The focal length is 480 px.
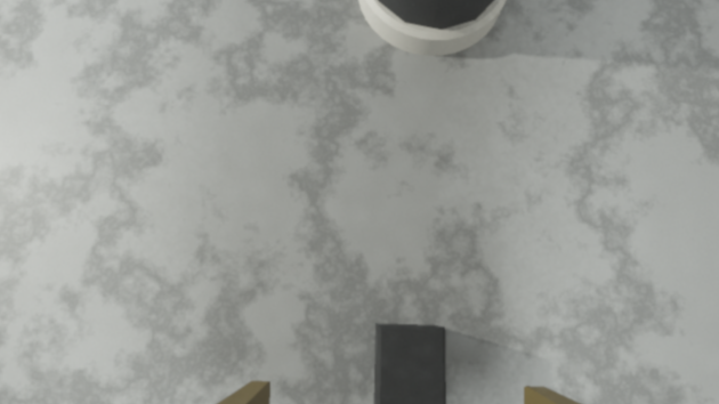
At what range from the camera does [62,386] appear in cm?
24.3

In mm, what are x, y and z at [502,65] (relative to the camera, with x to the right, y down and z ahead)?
(86, -82, 285)

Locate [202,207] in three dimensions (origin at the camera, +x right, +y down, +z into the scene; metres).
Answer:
(-0.087, 0.003, 0.264)

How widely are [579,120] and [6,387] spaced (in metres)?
0.341

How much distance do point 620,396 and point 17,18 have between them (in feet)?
1.324

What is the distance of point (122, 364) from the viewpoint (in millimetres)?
246

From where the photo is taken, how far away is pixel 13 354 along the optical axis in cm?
24.6

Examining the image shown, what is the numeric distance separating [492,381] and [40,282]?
0.801 feet

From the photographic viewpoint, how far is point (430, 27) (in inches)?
10.53

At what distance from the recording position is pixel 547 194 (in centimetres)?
26.7

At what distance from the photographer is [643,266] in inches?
10.18

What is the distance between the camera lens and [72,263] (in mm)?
257

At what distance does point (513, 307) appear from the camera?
0.253m

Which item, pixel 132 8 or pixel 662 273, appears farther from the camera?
pixel 132 8

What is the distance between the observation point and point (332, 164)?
0.270 meters

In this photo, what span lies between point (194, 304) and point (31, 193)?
0.113m

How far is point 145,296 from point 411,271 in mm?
143

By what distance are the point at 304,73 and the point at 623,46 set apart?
0.635 feet

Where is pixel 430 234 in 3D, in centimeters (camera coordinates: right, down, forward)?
(3.9, 1.8, 26.2)

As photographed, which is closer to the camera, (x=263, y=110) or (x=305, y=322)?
(x=305, y=322)
